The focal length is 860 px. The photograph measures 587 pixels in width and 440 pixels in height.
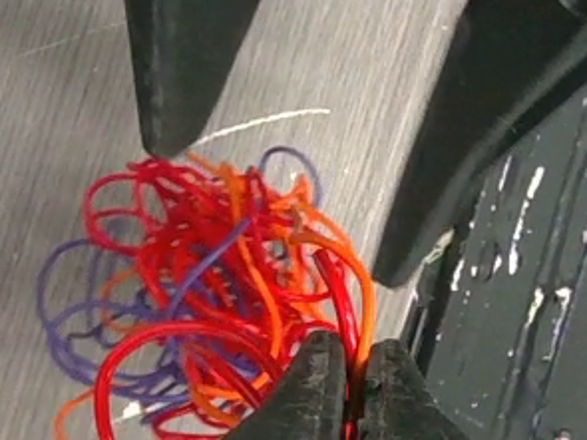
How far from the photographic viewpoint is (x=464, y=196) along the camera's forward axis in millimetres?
145

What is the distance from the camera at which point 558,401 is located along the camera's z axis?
1.287 feet

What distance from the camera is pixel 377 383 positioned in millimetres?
116

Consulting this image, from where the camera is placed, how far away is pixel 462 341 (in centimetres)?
38.3

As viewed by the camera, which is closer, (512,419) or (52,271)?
(52,271)

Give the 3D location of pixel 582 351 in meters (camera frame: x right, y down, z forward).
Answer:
(0.136, 0.062, 0.394)

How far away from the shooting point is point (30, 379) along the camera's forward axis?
1.116ft

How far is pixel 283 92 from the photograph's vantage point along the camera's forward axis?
35.8cm

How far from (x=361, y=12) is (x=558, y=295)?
157 mm

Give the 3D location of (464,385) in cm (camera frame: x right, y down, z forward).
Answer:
(7.8, 7.5, 38.3)

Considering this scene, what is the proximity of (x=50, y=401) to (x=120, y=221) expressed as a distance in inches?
2.95

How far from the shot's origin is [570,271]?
0.39 meters

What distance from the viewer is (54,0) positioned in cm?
33.6

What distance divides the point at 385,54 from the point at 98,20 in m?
0.12

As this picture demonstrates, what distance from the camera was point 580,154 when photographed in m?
0.39

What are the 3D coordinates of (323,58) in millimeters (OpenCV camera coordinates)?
(13, -67, 362)

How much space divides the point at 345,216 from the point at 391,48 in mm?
74

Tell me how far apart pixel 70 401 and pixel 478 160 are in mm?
251

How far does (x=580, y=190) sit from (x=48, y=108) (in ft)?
0.77
